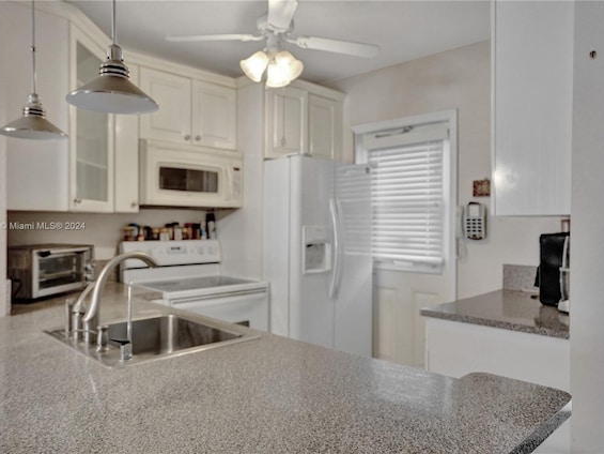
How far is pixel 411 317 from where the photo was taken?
3276 millimetres

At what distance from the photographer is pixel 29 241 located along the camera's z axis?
2518 millimetres

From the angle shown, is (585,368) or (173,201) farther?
(173,201)

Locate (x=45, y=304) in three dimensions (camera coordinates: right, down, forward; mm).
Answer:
(-1196, 361, 2108)

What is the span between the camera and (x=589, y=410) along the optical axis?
1.39m

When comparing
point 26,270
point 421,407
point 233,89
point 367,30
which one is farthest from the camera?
point 233,89

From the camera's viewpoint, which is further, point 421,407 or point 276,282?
point 276,282

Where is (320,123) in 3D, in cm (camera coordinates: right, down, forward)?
(14, -79, 351)

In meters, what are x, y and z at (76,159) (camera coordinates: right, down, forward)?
(-1.11, -0.33, 2.22)

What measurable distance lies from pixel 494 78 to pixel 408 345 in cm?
206

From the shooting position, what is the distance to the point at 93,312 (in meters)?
1.52

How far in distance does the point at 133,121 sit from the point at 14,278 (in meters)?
1.14

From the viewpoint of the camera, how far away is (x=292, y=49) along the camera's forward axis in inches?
118

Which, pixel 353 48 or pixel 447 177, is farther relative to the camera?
pixel 447 177

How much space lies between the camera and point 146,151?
282 centimetres

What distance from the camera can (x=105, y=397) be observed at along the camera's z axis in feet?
3.29

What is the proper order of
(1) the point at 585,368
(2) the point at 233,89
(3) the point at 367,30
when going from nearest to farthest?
(1) the point at 585,368
(3) the point at 367,30
(2) the point at 233,89

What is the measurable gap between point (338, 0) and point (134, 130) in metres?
1.39

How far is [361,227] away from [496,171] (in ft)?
5.27

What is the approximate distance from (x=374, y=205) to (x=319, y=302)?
88 centimetres

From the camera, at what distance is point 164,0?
2311 mm

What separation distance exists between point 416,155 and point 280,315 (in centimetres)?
147

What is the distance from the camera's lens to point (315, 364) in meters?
1.25
